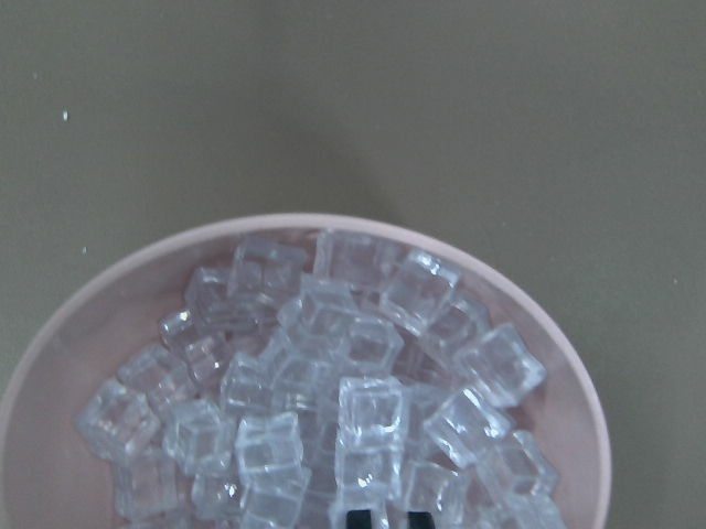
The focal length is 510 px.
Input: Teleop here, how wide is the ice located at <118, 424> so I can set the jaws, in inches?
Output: Approximately 1.1 in.
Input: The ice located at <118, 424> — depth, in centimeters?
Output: Depth: 20.4 cm.
